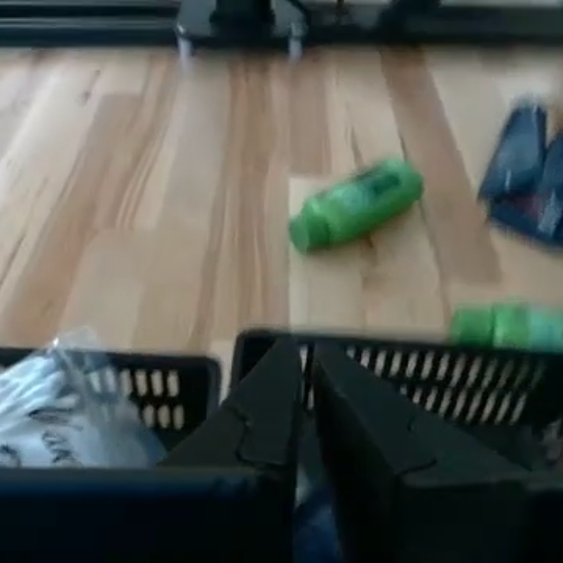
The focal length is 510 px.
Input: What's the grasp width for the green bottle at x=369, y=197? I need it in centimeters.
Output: 3.6 centimeters wide.
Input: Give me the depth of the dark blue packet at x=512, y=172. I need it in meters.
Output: The dark blue packet at x=512, y=172 sits about 0.346 meters away.
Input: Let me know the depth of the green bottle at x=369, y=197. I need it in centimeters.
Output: About 32.5 centimeters from the camera.
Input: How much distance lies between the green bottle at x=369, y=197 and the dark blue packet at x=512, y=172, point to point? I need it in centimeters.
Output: Close to 10.7 centimeters.
